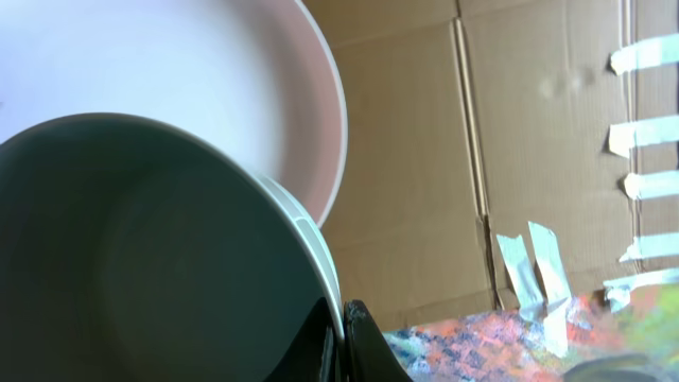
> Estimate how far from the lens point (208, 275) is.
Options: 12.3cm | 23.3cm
12.3cm
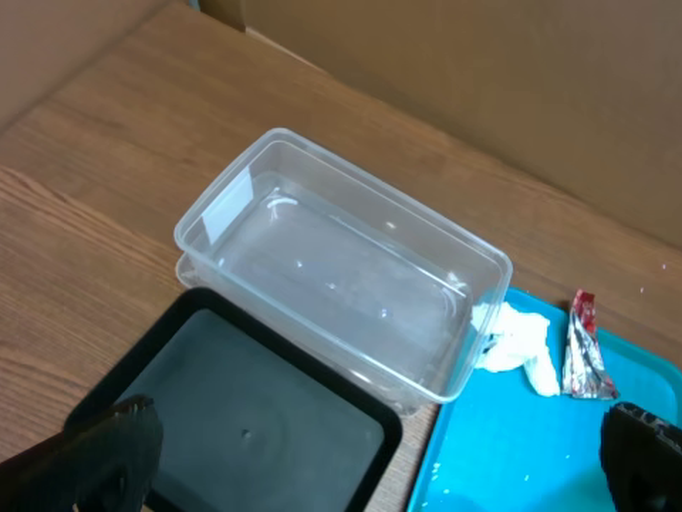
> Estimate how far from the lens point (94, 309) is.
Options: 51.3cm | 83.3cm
51.3cm
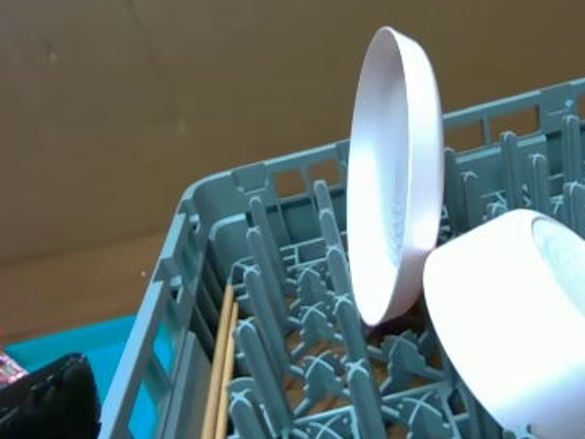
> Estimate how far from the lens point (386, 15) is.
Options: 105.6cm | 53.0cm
53.0cm
